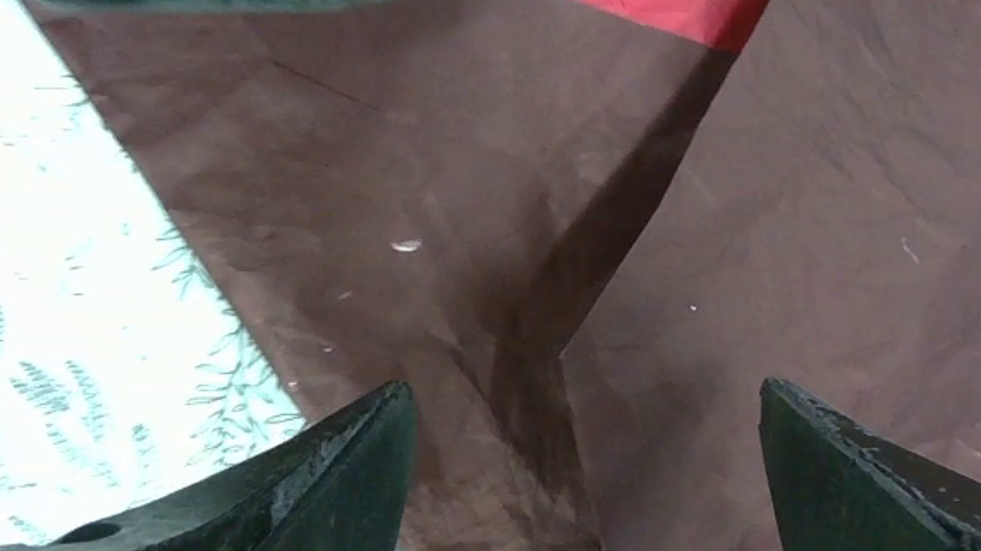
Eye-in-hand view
Is the target, the wrapping paper at 974,234, left or right of where the fingers are?
A. right B. left
Answer: A
Project the fingertip-to-wrapping paper at 974,234 vector onto the approach axis: how long is it?
A. 9.1 centimetres B. 6.4 centimetres
Answer: B
